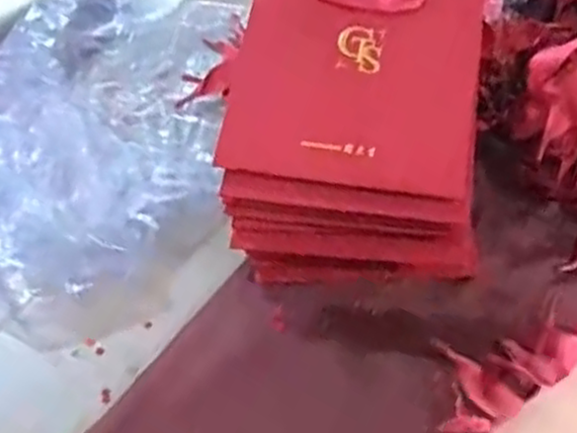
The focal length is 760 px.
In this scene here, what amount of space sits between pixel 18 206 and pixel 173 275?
3.87 inches

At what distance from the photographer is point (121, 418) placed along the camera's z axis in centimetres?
41.4

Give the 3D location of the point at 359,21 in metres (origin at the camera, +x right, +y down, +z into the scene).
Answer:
(0.042, -0.117, 0.449)

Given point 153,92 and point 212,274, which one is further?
point 153,92

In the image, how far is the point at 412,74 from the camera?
43.4cm

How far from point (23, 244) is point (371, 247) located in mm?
205

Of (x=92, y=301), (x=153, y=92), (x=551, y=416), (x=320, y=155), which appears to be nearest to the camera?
(x=551, y=416)

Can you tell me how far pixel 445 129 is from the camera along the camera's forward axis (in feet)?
1.384

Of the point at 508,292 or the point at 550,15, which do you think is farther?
the point at 550,15

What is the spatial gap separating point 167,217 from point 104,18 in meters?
0.199

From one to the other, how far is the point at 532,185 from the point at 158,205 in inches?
9.62

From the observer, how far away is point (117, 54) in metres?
0.578

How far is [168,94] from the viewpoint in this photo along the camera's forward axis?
568 mm

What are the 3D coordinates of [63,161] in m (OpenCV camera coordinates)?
(-0.136, -0.034, 0.475)

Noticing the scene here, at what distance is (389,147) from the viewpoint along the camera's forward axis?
16.66 inches

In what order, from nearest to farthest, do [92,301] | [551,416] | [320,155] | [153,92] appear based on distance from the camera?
[551,416], [320,155], [92,301], [153,92]

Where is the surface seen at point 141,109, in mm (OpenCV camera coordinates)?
(-105, -77, 556)

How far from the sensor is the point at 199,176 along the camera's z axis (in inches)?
19.72

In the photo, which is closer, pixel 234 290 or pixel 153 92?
pixel 234 290

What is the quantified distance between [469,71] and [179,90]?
23.4 centimetres

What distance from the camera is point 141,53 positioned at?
58.6cm

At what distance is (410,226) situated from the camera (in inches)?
17.58

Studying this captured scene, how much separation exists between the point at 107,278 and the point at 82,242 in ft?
0.084
